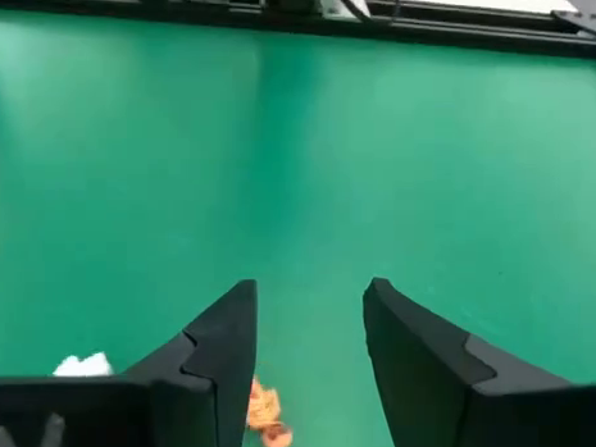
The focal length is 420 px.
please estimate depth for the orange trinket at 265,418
I'd estimate 18.1 centimetres.
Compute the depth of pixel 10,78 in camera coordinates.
Close to 31.6 centimetres.
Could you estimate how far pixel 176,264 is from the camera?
About 23.1 centimetres from the camera.
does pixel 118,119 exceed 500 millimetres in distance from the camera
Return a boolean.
false
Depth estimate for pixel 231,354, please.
It's 6.9 centimetres away.
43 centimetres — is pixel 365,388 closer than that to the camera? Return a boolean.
true
